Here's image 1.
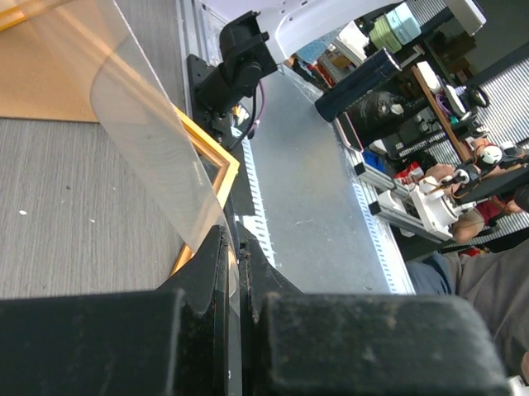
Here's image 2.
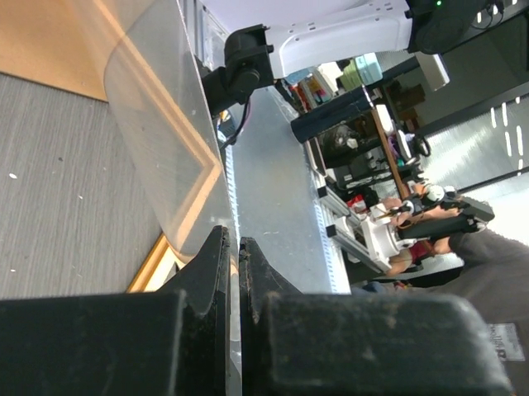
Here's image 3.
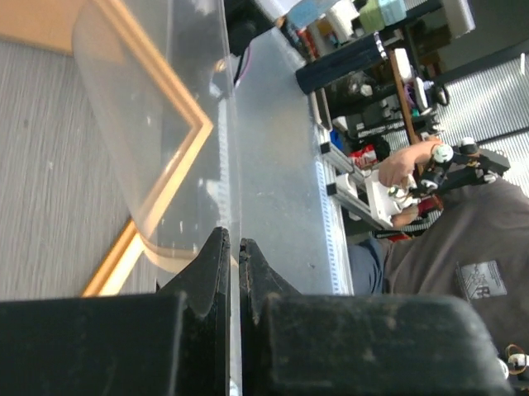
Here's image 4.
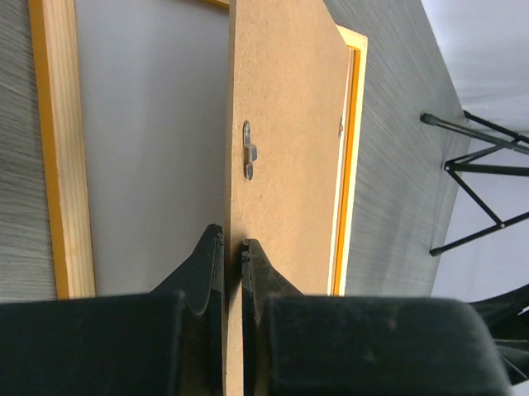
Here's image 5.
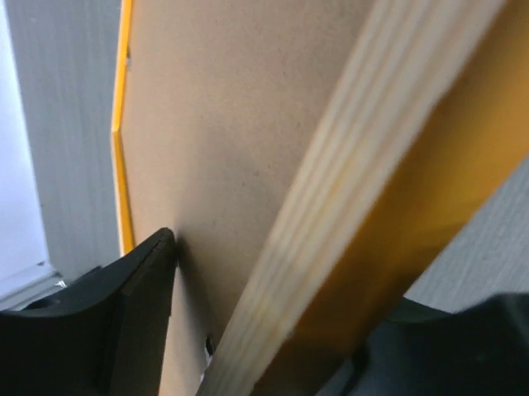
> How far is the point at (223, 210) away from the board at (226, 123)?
0.03m.
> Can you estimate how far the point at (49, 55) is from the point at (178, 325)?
0.42m.
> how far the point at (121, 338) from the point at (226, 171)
0.06m.
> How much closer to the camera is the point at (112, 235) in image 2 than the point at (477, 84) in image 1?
3.49m.
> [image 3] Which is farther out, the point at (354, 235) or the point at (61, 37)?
The point at (354, 235).
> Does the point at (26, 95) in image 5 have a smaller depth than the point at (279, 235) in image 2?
Yes.
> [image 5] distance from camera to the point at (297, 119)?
0.08m.
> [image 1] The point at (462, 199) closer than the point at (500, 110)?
Yes.
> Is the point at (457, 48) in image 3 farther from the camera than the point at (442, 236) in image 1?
Yes.
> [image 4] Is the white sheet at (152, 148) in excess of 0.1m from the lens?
Yes.
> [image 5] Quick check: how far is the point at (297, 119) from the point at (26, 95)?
0.55m.
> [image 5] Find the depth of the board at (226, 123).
0.11m.
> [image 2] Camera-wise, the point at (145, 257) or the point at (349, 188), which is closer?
The point at (145, 257).
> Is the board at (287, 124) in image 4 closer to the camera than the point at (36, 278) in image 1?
Yes.
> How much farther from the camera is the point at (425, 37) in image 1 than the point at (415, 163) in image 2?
1.27m.
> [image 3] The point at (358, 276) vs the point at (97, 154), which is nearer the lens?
The point at (97, 154).
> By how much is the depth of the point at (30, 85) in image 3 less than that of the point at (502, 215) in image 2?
3.26m.
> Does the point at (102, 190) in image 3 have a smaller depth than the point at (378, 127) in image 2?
Yes.
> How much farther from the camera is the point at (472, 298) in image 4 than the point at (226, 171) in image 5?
0.81m.
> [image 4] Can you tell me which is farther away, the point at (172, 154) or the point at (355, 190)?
The point at (355, 190).
